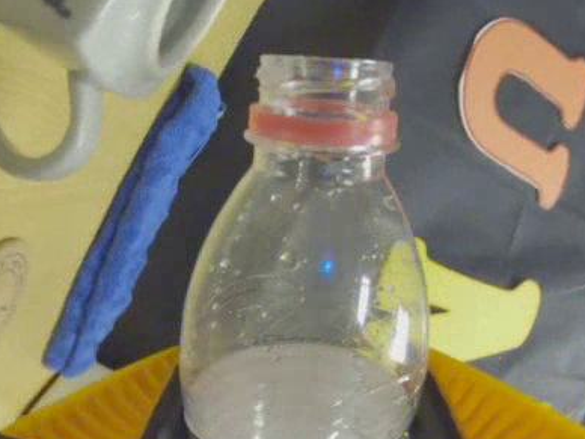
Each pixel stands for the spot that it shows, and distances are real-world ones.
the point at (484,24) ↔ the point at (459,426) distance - 859 millimeters
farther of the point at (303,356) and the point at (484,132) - The point at (484,132)
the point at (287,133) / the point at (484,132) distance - 755 millimeters
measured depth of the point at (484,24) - 764 millimeters
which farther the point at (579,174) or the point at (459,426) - The point at (579,174)
